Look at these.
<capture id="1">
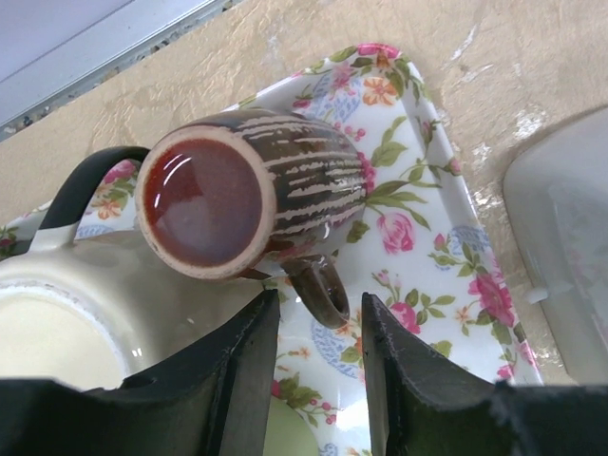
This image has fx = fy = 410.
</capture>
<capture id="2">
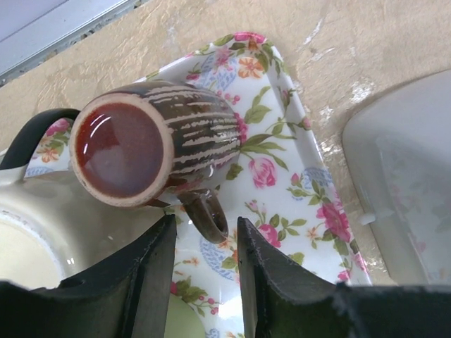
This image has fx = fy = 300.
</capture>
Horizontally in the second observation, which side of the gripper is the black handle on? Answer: left
